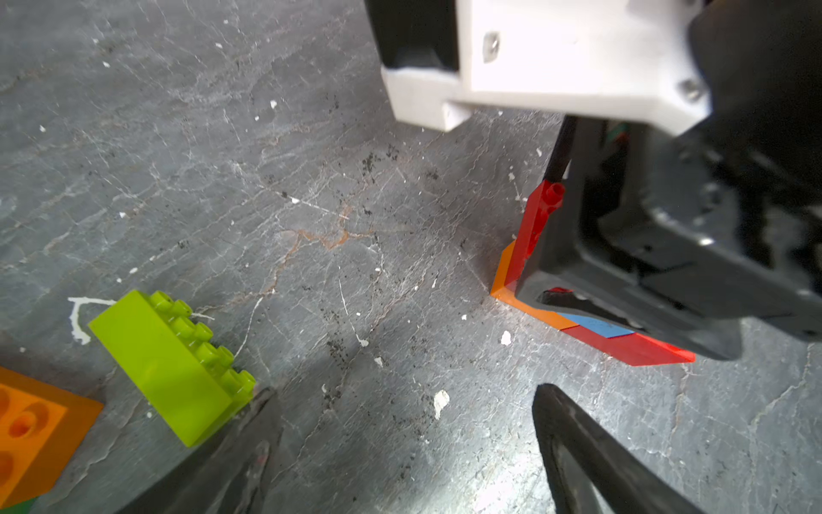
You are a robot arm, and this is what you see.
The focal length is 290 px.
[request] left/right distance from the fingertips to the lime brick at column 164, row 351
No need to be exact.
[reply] left by 10cm
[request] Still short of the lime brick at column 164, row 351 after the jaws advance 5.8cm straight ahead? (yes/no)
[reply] no
